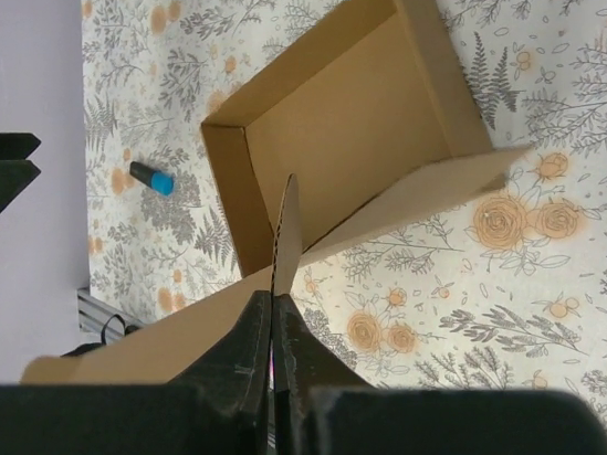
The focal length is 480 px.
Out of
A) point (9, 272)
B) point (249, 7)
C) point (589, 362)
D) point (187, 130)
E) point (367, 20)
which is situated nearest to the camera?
point (589, 362)

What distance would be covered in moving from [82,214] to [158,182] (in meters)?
0.33

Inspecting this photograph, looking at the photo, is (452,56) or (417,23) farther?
(452,56)

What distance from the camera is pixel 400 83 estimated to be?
1.392ft

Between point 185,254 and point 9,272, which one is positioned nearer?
point 185,254

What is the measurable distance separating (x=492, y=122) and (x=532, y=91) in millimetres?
35

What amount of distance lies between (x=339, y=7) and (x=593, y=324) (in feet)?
1.01

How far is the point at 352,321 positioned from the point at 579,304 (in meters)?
0.21

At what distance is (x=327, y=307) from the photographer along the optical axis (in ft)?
1.67

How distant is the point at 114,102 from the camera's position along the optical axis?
29.97 inches

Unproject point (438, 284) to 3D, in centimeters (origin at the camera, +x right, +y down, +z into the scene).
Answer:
(11.7, 5.0, 42.5)

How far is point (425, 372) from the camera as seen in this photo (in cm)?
44.0

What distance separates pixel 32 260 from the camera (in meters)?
0.85

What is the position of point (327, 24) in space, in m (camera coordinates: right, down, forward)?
(0.020, -0.172, 0.410)

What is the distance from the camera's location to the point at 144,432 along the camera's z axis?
0.101 ft

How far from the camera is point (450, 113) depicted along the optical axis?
13.68 inches

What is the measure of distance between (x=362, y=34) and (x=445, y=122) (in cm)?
14.9

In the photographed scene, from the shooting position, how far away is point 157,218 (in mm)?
707

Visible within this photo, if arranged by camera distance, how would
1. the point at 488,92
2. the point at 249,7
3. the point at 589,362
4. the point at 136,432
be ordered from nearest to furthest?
the point at 136,432, the point at 589,362, the point at 488,92, the point at 249,7

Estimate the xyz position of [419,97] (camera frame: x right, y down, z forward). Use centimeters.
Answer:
(9.8, -11.0, 41.3)

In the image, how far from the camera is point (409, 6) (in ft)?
1.18

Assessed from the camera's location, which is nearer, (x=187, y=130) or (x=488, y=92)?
(x=488, y=92)

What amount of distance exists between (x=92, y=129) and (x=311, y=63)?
521 millimetres
